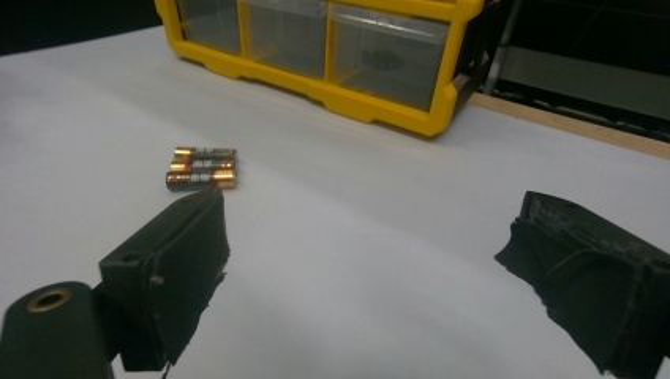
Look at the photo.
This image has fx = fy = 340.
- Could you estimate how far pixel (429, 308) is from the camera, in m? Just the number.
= 0.191
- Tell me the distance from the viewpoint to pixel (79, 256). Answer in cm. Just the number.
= 20.6
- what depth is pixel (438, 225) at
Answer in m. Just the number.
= 0.245
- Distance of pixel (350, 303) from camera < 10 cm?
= nope
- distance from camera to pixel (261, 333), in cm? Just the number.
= 17.5
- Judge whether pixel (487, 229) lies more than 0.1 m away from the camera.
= yep
